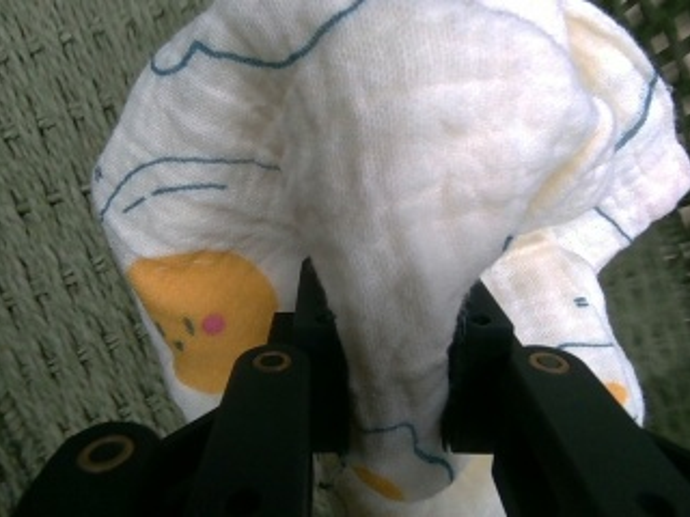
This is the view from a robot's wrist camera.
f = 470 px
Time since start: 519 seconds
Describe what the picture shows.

A black two-fingered gripper pinches a white cloth printed with blue lines and orange shapes above a greenish-grey woven surface.

Between the point at (596, 490) and the cloth at (391, 192), how far is it?

4.5 centimeters

Give me the depth of the point at (559, 117).

7.8 centimeters

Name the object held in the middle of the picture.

A white printed cloth

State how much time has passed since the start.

519 seconds have passed since the start.

Which one is more distant from the lens: the point at (367, 300) or the point at (596, 490)?

The point at (367, 300)

